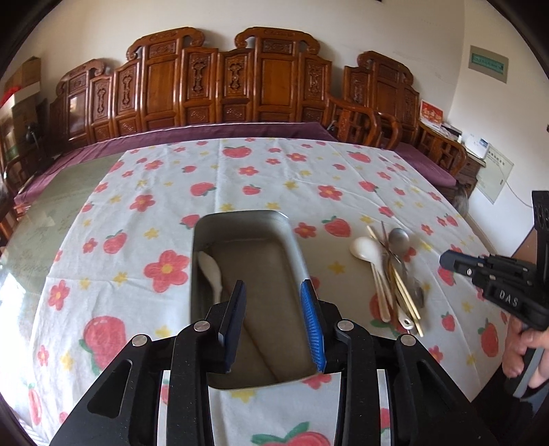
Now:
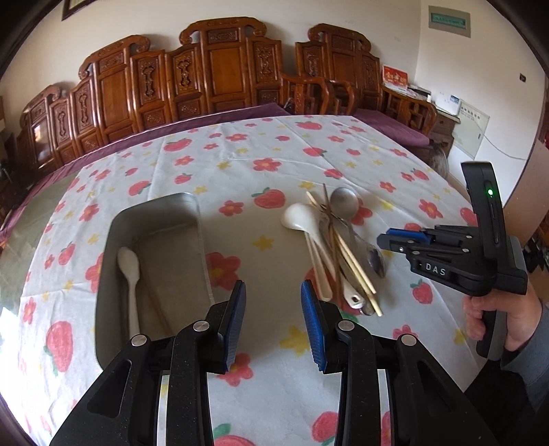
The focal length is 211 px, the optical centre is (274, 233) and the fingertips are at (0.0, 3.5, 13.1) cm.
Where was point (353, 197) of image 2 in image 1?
[406, 238]
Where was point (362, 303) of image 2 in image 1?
[412, 326]
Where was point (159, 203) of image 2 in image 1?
[246, 215]
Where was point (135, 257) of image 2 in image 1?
[216, 264]
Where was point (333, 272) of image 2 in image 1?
[391, 299]
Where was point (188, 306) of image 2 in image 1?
[275, 319]
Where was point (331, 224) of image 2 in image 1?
[390, 259]
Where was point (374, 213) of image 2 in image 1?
[417, 252]
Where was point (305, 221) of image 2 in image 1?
[372, 254]
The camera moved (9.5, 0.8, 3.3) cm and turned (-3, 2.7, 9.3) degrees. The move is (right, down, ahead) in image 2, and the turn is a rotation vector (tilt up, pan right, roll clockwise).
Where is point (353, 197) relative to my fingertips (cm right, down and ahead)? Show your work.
In image 1: (406, 238)
Lens distortion: too large to triangulate
Depth: about 28.3 cm
Right of the camera: about 11.2 cm
Down from the camera: about -5.1 cm
From the fingertips = (right, down, depth) - fingertips = (11.2, -5.1, 28.3) - (0.0, 3.5, 13.1) = (11.2, -8.6, 15.2) cm
Between the fingers? no
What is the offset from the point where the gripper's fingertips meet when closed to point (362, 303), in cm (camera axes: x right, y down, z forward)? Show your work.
In image 1: (412, 326)
Lens distortion: too large to triangulate
Depth: about 19.1 cm
Right of the camera: about 8.9 cm
Down from the camera: about 7.1 cm
From the fingertips = (right, down, depth) - fingertips = (8.9, 7.1, 19.1) - (0.0, 3.5, 13.1) = (8.9, 3.6, 6.0) cm
Between the fingers? no
